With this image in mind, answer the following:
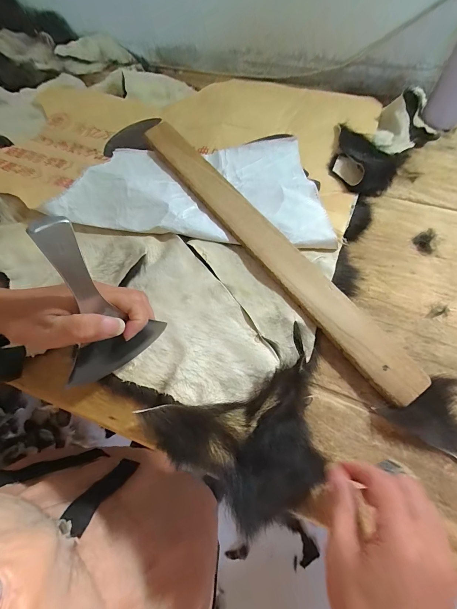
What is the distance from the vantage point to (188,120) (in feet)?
1.599

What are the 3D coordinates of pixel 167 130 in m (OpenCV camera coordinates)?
(-0.094, -0.269, 0.437)

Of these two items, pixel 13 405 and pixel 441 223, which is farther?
pixel 13 405

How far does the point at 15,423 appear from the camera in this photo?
117.2 cm

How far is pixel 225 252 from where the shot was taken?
0.359 meters

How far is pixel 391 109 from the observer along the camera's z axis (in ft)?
1.520

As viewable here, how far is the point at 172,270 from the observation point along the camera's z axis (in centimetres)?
35.1

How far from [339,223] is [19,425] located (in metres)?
1.428

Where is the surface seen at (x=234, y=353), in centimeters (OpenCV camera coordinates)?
(0.6, 5.2, 30.2)

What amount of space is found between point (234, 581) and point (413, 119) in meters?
1.286

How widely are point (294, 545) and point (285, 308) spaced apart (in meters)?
0.996

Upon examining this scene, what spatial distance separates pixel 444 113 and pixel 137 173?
504 millimetres

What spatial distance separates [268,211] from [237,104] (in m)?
0.244

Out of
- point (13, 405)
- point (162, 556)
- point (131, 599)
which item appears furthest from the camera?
point (13, 405)

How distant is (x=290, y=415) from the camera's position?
10.17 inches

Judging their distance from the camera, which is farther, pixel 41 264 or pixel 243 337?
pixel 41 264

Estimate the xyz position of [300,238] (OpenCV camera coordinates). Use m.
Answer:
(0.091, -0.083, 0.354)

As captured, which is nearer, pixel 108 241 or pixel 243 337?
pixel 243 337

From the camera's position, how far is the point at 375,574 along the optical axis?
0.154m

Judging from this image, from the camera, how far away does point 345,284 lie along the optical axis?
33.4 cm

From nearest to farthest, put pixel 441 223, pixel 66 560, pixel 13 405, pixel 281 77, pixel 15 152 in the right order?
pixel 66 560, pixel 441 223, pixel 15 152, pixel 281 77, pixel 13 405

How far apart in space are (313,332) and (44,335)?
25.0cm

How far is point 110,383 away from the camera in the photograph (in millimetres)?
299
